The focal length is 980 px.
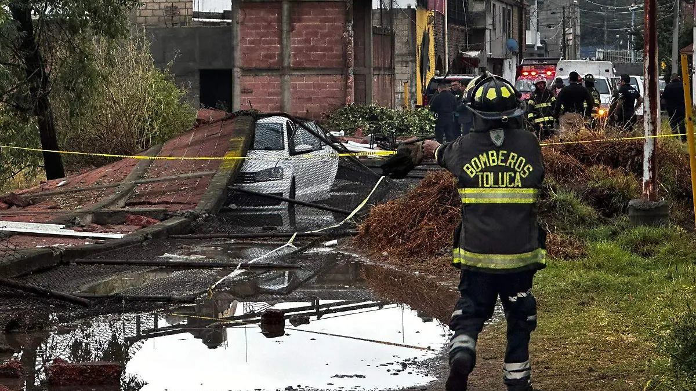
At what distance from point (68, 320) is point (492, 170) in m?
3.73

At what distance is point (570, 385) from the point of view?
5.21 metres

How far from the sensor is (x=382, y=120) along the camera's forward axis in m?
26.7

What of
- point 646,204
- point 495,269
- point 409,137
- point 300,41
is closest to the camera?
point 495,269

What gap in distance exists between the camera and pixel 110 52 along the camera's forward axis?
17.5 metres

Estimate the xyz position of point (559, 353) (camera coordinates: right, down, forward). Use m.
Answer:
(1.30, 0.97, 6.00)

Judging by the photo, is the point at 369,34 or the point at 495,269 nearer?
the point at 495,269

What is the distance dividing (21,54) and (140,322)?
1021 centimetres

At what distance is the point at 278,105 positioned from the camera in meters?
28.5

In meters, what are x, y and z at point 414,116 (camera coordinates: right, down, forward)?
(1.82, -2.16, 26.67)

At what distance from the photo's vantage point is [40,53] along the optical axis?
53.5 ft

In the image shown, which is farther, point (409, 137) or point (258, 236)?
point (409, 137)

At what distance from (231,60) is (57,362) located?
2463 cm

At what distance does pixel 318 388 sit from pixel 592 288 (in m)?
3.23

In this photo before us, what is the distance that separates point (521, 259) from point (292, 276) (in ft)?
15.2

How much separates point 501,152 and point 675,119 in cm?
1520

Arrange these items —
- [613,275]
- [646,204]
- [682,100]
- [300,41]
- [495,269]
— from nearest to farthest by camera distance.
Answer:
[495,269], [613,275], [646,204], [682,100], [300,41]

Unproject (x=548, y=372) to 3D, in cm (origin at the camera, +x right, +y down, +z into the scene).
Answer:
(115, 101, 559)

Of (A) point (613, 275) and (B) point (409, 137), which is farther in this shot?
(B) point (409, 137)

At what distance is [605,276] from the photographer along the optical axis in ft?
27.3

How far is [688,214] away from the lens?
11289 mm

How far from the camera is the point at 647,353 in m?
5.64

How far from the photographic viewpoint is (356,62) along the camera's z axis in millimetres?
29891
